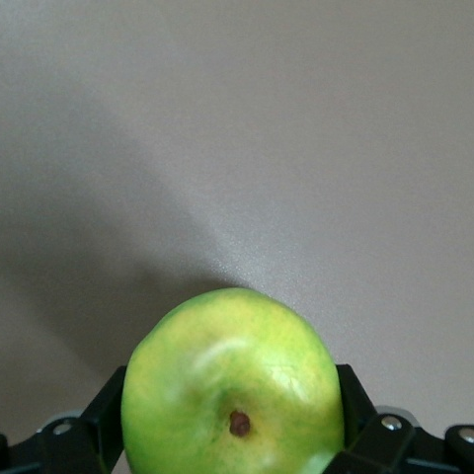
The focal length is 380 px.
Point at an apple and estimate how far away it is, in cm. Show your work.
Position in the image: (231, 390)
Endpoints: (124, 381), (338, 381)
Span in pixels = 338 - 124 = 214 px
Physical span ~ 6.9 cm
Distance from the camera = focal length * physical span / span in pixels = 380 * 6.9 / 214 = 12.3 cm
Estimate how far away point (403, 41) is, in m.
0.20
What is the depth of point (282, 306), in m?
0.13
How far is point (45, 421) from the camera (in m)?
0.16
